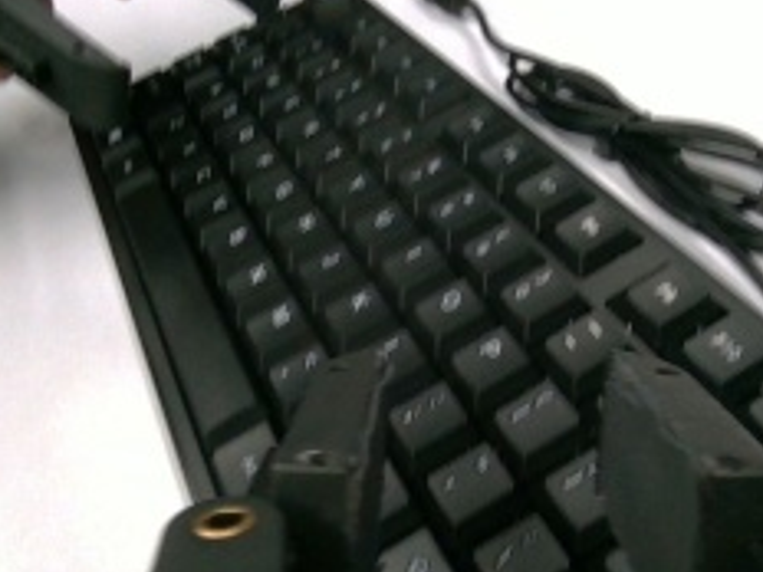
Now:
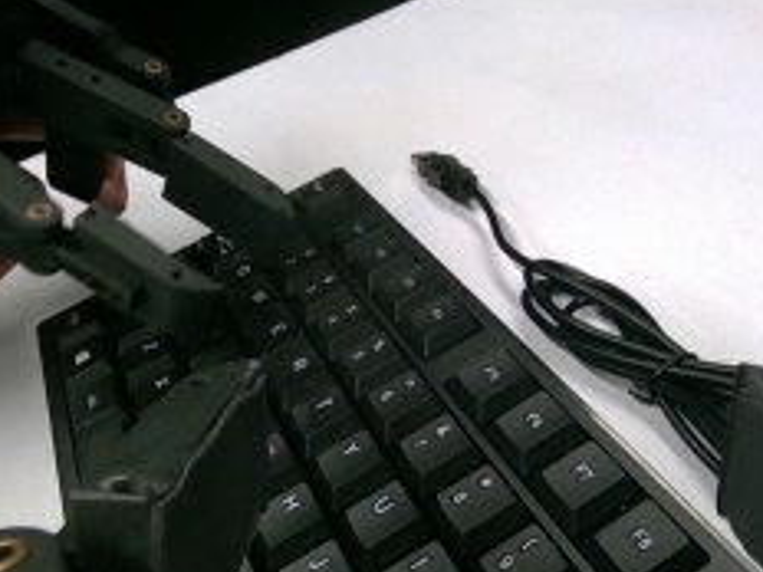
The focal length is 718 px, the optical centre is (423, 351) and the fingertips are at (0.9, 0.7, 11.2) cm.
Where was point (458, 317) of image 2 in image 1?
[449, 86]
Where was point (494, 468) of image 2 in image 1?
[476, 192]
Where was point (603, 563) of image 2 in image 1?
[561, 248]
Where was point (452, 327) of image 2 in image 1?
[443, 94]
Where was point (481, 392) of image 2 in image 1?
[466, 138]
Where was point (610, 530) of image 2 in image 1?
[566, 222]
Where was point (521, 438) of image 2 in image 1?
[497, 168]
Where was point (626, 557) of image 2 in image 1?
[578, 241]
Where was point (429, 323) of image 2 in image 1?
[423, 92]
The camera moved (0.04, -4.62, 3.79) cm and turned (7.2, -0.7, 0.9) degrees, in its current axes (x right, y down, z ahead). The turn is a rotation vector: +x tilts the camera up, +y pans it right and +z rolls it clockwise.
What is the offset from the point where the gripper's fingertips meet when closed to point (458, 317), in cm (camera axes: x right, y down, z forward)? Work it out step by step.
Match in image 1: (449, 86)
Lens distortion: small
With the camera's turn undone = (449, 86) rotated by (-7.2, 0.7, -0.9) degrees = (453, 184)
Parallax in y = 184 - 317 = -133 px
Pixels from centre = 184 - 351 = -167 px
Depth = (focal length × move down - pixels from centre × move ahead) / parallax = (718 × (-4.62) - (-167) × 3.79) / (-133) = (-3317.16 - (-632.93)) / (-133) = -2684.23 / (-133) = 20.2 cm
Right of the camera = (x - centre x) × depth / focal length = (458 - 423) × 20.2 / 718 = 1.0 cm
Down from the camera = (y - centre y) × depth / focal length = (317 - 351) × 20.2 / 718 = -1.0 cm
Offset = (right, down, depth) - fingertips = (1.0, -1.0, 20.2) - (0.9, 0.7, 11.2) = (0.1, -1.7, 9.0) cm
Between the fingers? no
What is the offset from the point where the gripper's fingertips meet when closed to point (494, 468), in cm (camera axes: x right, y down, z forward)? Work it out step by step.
Match in image 1: (476, 192)
Lens distortion: small
With the camera's turn undone = (476, 192) rotated by (-7.2, 0.7, -0.9) degrees = (482, 284)
Parallax in y = 284 - 468 = -184 px
Pixels from centre = 284 - 351 = -67 px
Depth = (focal length × move down - pixels from centre × move ahead) / parallax = (718 × (-4.62) - (-67) × 3.79) / (-184) = (-3317.16 - (-253.93)) / (-184) = -3063.23 / (-184) = 16.6 cm
Right of the camera = (x - centre x) × depth / focal length = (494 - 423) × 16.6 / 718 = 1.6 cm
Down from the camera = (y - centre y) × depth / focal length = (468 - 351) × 16.6 / 718 = 2.7 cm
Offset = (right, down, depth) - fingertips = (1.6, 2.7, 16.6) - (0.9, 0.7, 11.2) = (0.7, 2.0, 5.4) cm
Between the fingers? no
